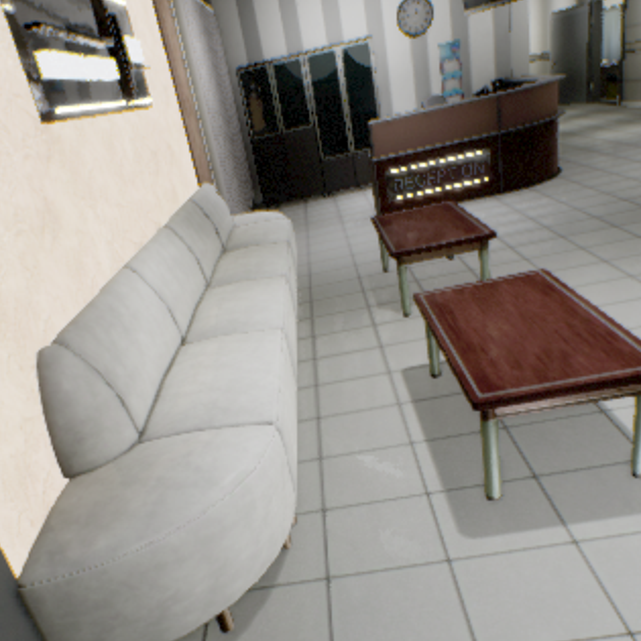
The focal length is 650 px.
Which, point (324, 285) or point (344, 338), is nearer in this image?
point (344, 338)

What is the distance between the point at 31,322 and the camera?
2641 mm

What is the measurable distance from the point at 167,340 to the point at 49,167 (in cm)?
99

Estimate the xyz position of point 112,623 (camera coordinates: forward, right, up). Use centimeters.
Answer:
(201, -70, -102)

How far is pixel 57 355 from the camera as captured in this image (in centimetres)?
251

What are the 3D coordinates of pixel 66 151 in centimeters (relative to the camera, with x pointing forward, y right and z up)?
(352, -132, 83)

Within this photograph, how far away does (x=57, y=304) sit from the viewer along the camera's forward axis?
2.95m

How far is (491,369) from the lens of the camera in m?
2.95

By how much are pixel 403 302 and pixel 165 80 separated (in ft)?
10.8

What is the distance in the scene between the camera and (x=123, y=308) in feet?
10.6

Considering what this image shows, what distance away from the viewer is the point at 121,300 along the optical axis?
3.28m

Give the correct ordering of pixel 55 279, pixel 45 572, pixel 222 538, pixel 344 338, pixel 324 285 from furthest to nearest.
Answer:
1. pixel 324 285
2. pixel 344 338
3. pixel 55 279
4. pixel 222 538
5. pixel 45 572

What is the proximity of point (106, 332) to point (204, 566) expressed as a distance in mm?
1232

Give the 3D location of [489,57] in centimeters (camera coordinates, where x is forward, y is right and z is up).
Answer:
(1203, 273, 414)

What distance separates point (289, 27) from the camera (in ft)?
38.6

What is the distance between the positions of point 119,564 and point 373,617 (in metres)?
0.98

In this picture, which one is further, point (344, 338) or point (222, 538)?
point (344, 338)

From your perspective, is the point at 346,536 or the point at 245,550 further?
the point at 346,536

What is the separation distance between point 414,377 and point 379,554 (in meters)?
1.80

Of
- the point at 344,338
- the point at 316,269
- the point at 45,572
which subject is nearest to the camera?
the point at 45,572

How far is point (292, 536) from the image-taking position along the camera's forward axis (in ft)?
9.43

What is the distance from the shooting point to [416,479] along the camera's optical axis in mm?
3158

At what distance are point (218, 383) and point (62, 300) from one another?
81cm
